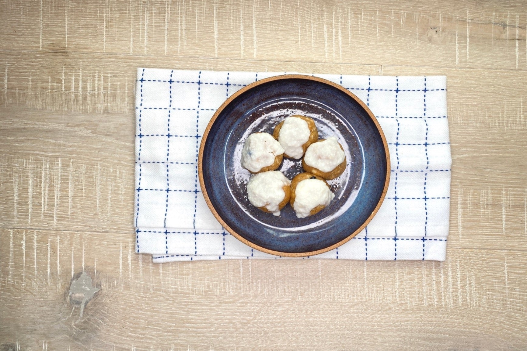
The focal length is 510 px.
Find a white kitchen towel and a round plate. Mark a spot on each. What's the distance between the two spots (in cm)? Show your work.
White kitchen towel: pixel (203, 234), depth ≈ 59.4 cm
Round plate: pixel (329, 123), depth ≈ 57.5 cm
Offset across the image ≈ 19.3 cm
Depth offset = 59.4 - 57.5 = 1.9 cm
Total distance = sqrt(offset across the image^2 + depth offset^2) = sqrt(19.3^2 + 1.9^2) = 19.4 cm
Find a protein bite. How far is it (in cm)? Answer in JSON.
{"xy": [269, 191], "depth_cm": 53.4}
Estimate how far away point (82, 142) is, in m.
0.61
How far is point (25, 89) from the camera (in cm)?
60.9
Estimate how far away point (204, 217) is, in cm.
59.1
